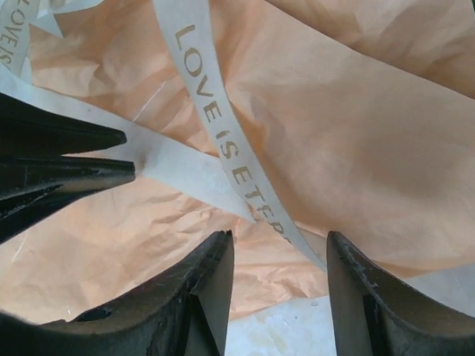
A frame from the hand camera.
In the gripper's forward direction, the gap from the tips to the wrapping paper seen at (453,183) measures 1.3 cm.
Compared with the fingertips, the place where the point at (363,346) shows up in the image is lower.
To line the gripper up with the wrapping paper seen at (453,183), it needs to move 6.5 cm to the right.
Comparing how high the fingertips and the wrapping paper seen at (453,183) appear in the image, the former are lower.
